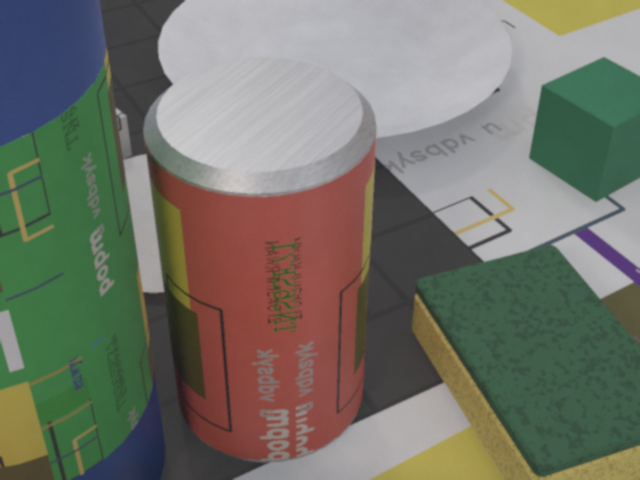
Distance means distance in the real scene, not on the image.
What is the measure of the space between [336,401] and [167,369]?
0.246 feet

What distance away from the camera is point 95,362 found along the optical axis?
0.271m

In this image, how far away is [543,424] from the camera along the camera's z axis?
0.320m

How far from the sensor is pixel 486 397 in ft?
1.092

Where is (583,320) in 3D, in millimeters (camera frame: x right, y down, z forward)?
(93, 28, 355)

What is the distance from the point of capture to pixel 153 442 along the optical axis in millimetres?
321

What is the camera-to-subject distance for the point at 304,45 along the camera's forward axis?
0.544 m

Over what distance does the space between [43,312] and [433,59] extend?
1.092 ft

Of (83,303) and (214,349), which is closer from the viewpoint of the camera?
(83,303)

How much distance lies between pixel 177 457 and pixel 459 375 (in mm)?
101

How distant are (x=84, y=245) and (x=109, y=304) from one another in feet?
0.083

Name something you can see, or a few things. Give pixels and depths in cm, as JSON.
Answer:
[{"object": "can", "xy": [264, 251], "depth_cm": 27.5}]

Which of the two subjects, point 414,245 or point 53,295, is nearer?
point 53,295

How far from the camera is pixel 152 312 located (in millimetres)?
395

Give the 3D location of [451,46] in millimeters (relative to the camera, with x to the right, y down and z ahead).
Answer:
(70, -102, 534)

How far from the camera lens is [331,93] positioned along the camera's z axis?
11.46 inches

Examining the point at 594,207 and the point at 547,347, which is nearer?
the point at 547,347

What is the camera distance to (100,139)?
0.242m
